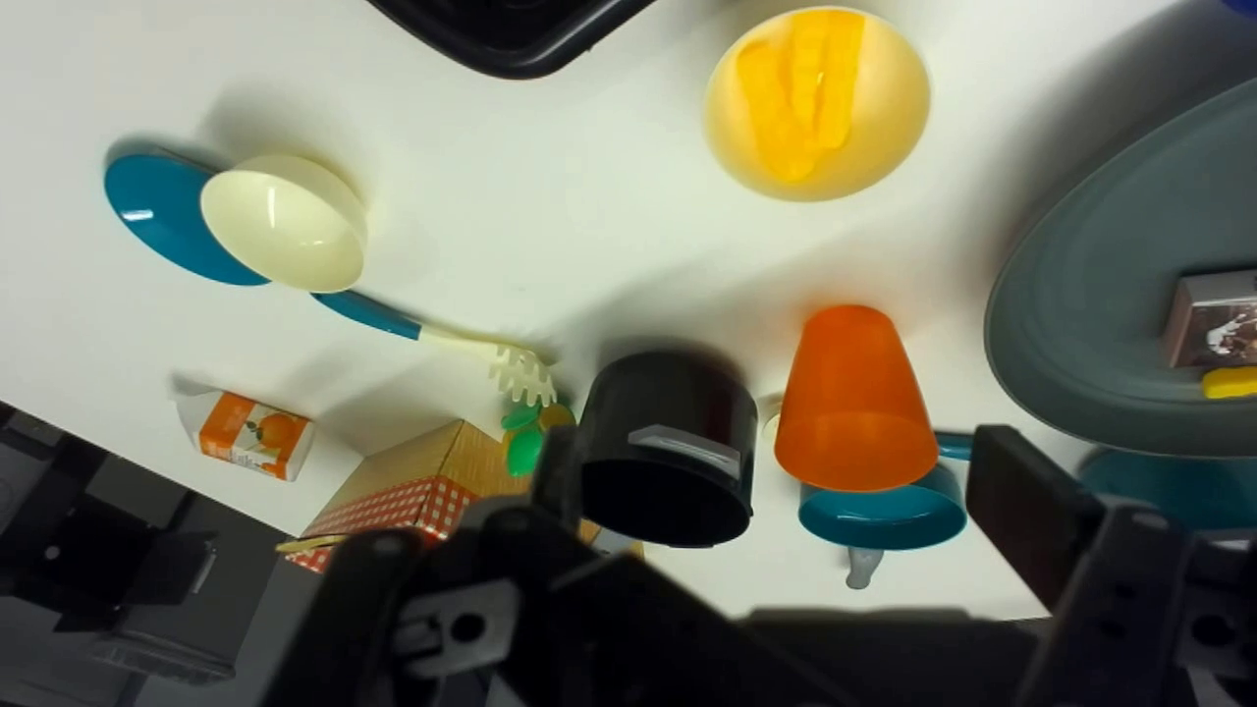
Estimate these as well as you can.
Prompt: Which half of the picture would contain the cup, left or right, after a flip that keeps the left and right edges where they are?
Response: right

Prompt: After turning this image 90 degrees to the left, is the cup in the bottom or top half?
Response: top

